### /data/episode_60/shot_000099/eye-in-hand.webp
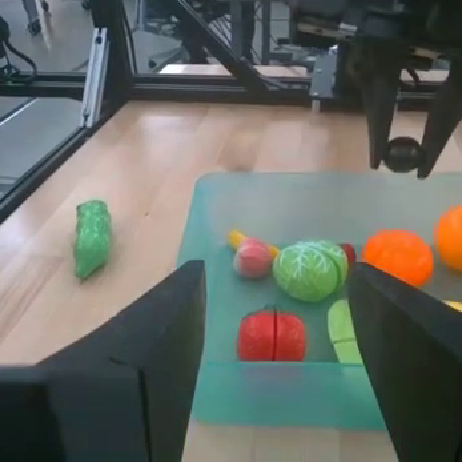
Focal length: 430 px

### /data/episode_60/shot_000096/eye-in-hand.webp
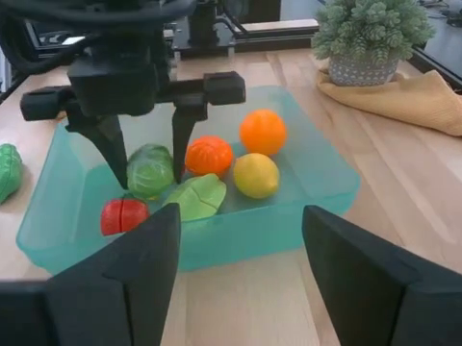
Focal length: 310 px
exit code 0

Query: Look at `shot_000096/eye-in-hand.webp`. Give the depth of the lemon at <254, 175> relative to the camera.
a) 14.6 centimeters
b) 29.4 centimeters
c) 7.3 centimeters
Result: b
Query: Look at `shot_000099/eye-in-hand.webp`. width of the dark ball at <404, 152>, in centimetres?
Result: 2.3 centimeters.
